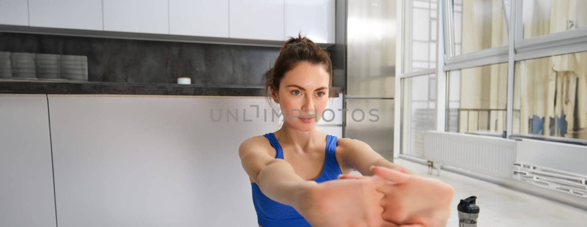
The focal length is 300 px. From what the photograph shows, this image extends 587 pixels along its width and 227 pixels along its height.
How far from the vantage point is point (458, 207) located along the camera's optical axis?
0.88m

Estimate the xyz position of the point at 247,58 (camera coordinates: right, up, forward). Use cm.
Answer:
(-52, 63, 343)

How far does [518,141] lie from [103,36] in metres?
4.12

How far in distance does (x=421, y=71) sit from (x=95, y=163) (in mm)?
4121

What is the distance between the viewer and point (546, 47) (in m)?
2.70

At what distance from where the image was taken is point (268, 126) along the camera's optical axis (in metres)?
1.38

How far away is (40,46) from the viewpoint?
2959 millimetres

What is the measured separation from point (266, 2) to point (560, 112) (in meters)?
2.90

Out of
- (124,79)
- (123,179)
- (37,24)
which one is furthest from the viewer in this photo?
(124,79)

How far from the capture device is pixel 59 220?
4.05ft

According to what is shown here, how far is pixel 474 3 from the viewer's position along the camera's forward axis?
142 inches

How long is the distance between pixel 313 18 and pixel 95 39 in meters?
2.21

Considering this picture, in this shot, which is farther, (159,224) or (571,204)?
(571,204)

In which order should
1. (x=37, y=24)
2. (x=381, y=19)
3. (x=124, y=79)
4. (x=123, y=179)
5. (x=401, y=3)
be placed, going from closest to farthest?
(x=123, y=179) → (x=381, y=19) → (x=37, y=24) → (x=124, y=79) → (x=401, y=3)

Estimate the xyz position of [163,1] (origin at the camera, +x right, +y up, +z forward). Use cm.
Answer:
(-122, 106, 284)

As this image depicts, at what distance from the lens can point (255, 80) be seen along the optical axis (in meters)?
3.50

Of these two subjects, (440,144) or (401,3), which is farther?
(401,3)

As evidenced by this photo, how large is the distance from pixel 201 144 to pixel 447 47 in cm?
363

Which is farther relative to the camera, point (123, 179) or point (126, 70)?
point (126, 70)

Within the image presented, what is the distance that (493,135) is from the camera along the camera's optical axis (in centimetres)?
344

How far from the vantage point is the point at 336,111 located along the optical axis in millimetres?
1801

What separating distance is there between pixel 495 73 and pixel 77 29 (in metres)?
4.25

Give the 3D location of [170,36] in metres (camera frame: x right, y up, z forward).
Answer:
(-1.24, 0.77, 3.05)
